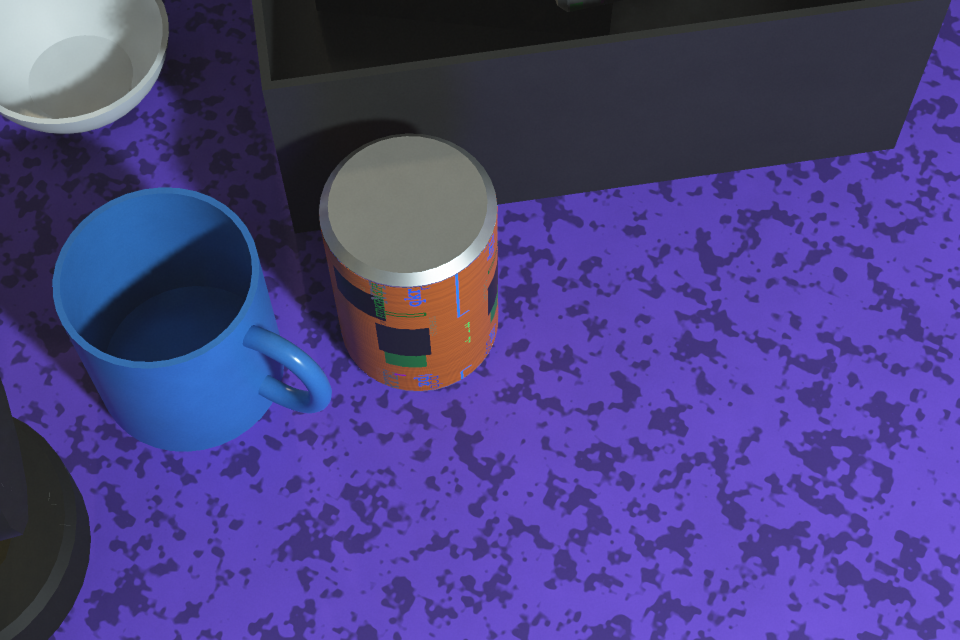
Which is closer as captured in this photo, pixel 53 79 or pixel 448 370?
pixel 448 370

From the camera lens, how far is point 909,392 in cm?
75.3

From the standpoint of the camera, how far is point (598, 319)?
773 millimetres

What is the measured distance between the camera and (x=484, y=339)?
0.742m

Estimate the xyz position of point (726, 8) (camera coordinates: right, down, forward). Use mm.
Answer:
(128, -162, 851)

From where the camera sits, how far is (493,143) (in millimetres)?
753

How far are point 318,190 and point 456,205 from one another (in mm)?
113

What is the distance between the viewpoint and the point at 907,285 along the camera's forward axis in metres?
0.779

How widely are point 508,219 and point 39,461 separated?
250 mm

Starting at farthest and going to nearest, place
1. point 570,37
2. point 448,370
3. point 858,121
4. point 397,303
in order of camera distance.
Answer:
point 570,37, point 858,121, point 448,370, point 397,303

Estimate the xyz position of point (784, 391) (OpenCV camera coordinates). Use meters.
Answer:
(0.140, 0.033, 0.755)

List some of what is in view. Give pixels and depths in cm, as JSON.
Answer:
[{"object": "mug", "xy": [170, 306], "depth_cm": 77.5}, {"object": "can", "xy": [413, 259], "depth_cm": 66.3}]

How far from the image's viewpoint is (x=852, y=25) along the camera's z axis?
0.715m

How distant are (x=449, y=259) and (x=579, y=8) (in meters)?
0.172

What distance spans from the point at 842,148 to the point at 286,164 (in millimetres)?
274

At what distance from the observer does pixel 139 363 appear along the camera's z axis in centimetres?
66.8

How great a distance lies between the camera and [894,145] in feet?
2.662
